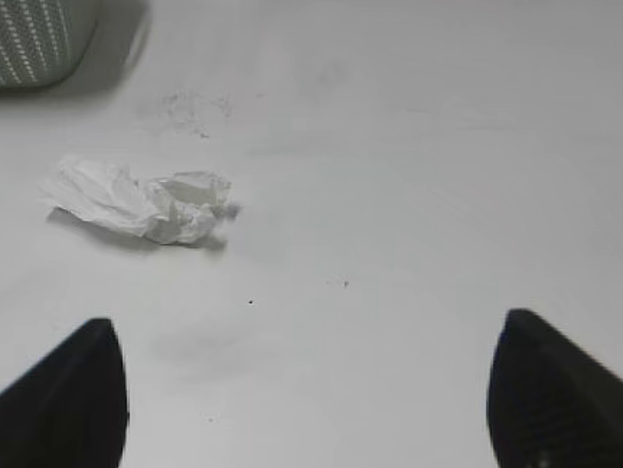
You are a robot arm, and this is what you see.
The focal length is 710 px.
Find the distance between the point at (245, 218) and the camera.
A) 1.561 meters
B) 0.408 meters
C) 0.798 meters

B

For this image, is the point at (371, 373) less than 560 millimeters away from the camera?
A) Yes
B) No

A

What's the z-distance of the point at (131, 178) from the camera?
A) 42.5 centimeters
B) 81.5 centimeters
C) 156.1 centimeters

A

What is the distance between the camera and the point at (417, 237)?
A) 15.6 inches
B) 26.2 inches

A

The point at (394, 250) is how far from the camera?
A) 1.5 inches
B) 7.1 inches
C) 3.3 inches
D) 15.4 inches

D

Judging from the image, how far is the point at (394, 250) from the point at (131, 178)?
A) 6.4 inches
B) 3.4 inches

A

